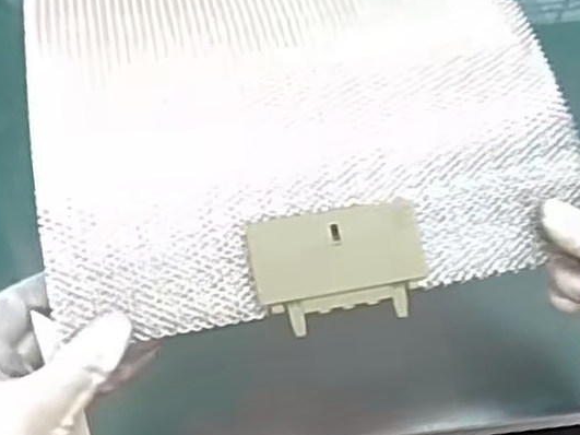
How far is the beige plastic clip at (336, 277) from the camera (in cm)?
41.3
